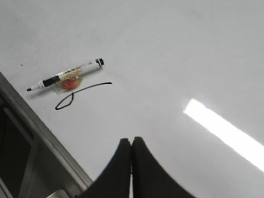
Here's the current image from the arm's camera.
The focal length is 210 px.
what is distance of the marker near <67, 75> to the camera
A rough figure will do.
38cm
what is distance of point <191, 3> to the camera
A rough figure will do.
42cm
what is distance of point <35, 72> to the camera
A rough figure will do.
41cm
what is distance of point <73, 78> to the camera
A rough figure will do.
38cm
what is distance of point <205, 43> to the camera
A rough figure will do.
39cm
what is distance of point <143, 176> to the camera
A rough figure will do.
8cm
